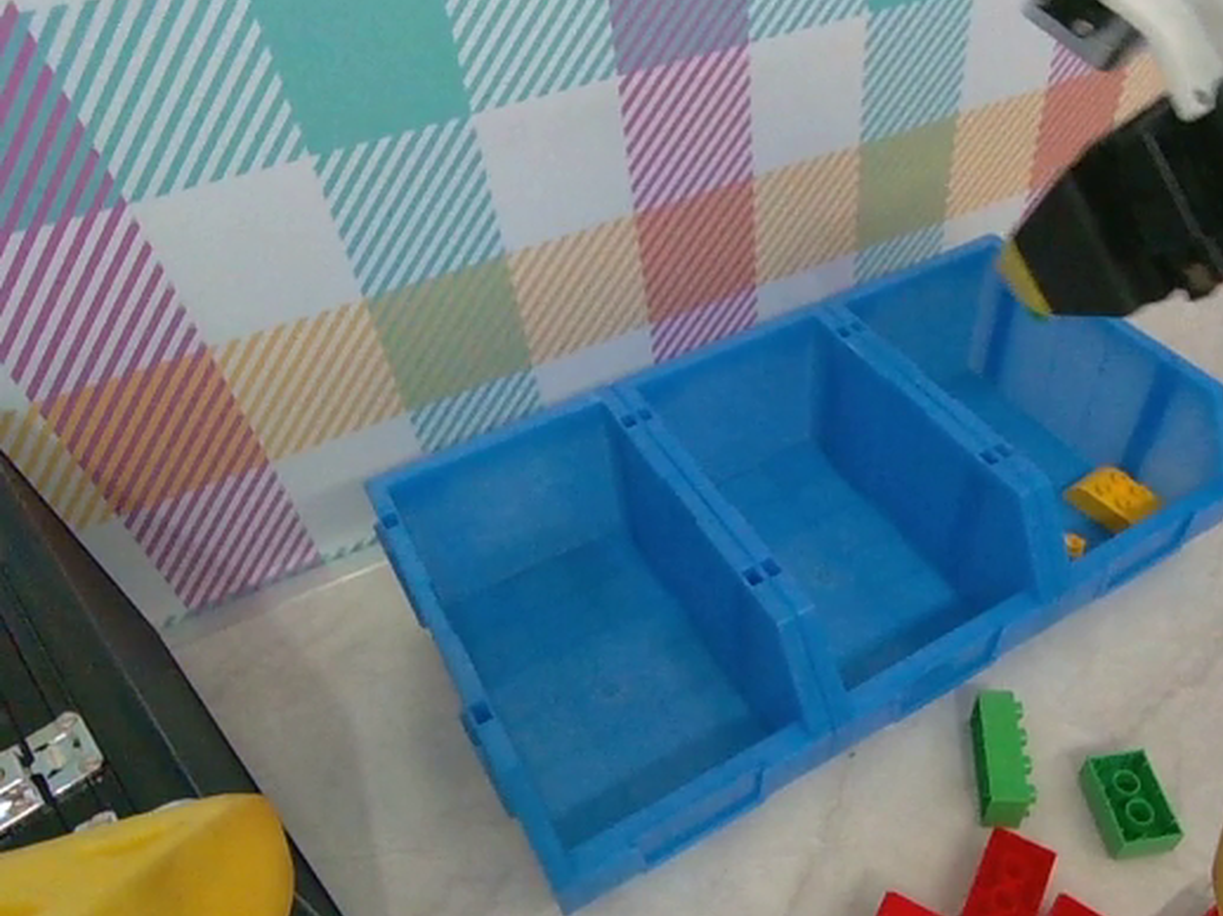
the green lego @ (1136, 820), width
Answer in centimeters. Use a full sentence.
=> For the green lego @ (1136, 820), the width is 3.7 centimeters.
how wide the blue tray @ (690, 579) is, in centimeters? Use a full sentence.
=> The real width of the blue tray @ (690, 579) is roughly 24.6 centimeters.
Identify the one closer to the camera: the blue tray @ (690, 579) or the black case @ (81, 655). Use a full sentence.
=> In the depth comparison of the blue tray @ (690, 579) and the black case @ (81, 655), the closer one is the black case.
What's the camera's distance to the green lego @ (1136, 820), in centimeters? Use a full sentence.
=> From the viewpoint of this photo, the green lego @ (1136, 820) is 47.0 centimeters away.
